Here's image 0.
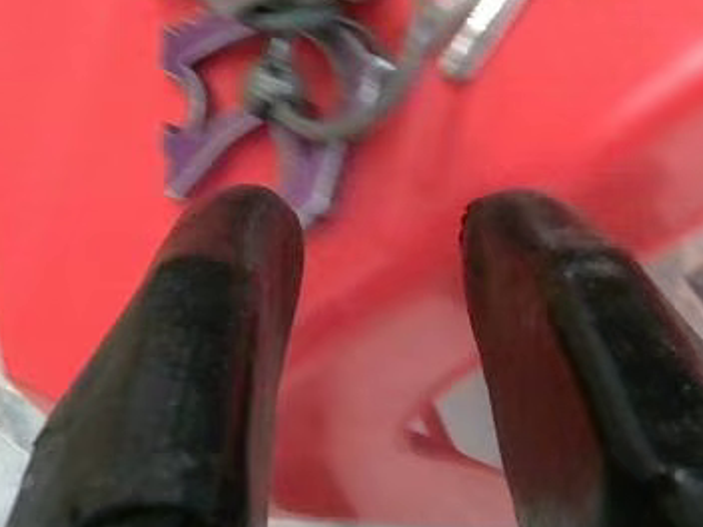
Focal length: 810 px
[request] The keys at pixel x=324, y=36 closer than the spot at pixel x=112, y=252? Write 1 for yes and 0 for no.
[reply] 1
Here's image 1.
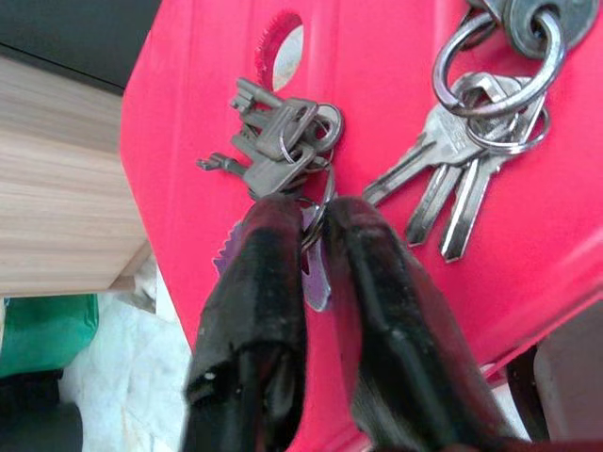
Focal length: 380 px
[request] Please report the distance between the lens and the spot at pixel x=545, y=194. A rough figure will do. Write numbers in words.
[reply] Eight centimetres
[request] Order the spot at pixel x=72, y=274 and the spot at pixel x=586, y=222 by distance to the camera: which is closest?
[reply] The spot at pixel x=586, y=222
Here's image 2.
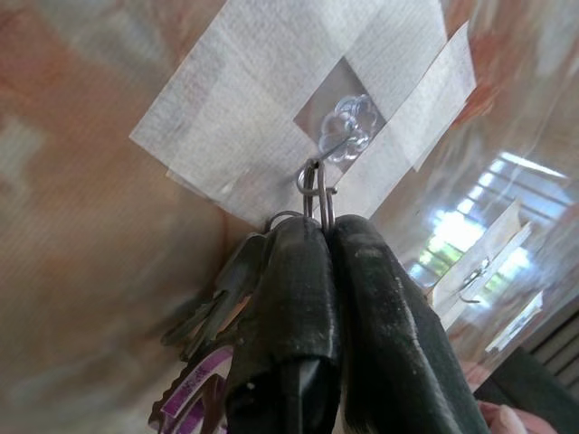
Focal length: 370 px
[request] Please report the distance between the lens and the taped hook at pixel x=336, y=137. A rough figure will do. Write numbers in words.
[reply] Eleven centimetres
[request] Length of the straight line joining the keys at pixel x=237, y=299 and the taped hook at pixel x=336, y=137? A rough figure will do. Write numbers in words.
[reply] Six centimetres
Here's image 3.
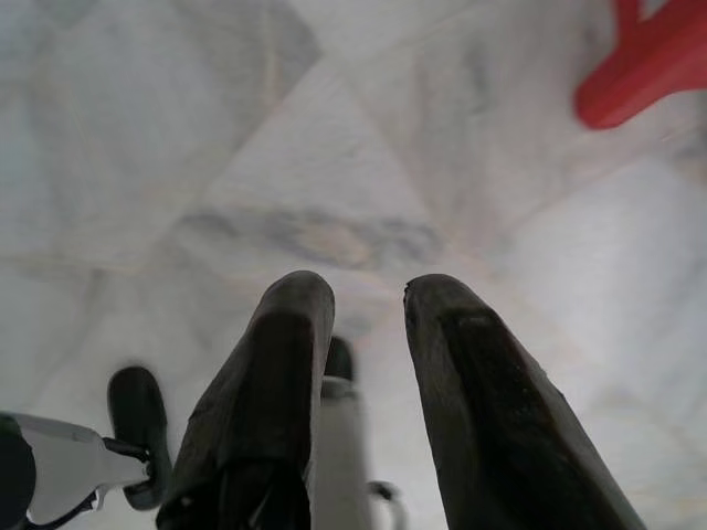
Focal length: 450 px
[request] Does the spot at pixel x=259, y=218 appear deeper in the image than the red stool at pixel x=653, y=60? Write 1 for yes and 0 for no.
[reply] 1
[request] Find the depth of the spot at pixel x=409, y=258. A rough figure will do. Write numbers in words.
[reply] Sixty-five centimetres
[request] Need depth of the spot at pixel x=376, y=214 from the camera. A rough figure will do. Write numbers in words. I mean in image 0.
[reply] Fifteen centimetres
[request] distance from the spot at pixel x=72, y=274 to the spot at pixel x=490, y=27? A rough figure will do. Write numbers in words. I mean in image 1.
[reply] One hundred eight centimetres
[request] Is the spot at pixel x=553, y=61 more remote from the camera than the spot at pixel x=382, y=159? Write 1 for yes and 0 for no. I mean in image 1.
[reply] 0
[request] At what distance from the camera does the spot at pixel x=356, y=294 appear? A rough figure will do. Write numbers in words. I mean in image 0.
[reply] Fifteen centimetres
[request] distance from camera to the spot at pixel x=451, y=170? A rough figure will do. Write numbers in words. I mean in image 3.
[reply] Sixty-five centimetres
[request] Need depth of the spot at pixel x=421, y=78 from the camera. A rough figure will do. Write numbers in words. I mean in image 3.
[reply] Sixty-five centimetres
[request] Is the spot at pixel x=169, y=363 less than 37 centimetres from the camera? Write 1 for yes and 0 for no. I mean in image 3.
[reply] 0
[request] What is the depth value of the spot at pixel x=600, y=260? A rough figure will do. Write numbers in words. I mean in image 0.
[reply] Eight centimetres
